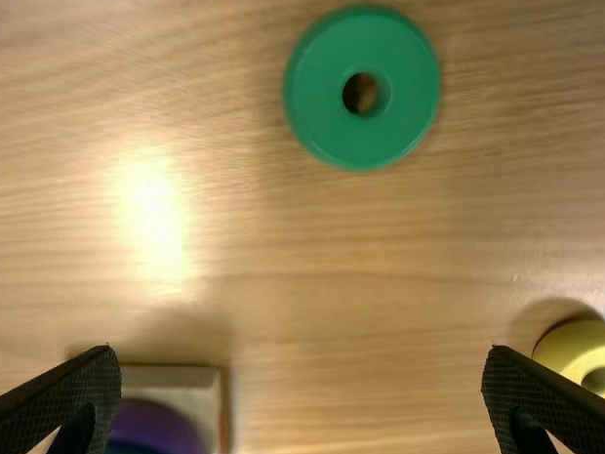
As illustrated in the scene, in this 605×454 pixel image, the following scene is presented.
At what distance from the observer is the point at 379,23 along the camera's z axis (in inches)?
4.92

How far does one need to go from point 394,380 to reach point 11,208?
0.21m

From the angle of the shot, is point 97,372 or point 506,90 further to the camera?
point 506,90

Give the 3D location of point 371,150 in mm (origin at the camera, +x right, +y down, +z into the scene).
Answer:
(25, -28, 141)

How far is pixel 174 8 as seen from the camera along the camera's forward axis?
0.454 feet

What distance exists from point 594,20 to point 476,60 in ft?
0.15

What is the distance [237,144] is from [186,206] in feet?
0.12

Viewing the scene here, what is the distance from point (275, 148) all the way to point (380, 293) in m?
0.09

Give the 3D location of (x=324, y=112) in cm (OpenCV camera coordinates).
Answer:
(0.8, -4.1, 13.5)

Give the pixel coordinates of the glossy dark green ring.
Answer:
(321, 113)

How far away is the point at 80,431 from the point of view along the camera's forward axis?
0.269 ft

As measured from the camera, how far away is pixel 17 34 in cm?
14.0

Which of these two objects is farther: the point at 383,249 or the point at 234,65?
the point at 383,249

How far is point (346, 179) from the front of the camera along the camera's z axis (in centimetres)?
16.5

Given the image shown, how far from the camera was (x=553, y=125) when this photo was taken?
15.8cm

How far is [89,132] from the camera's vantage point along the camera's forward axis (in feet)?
0.51

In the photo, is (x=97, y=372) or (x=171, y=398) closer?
(x=97, y=372)

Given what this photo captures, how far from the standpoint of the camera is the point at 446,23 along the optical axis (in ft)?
0.47
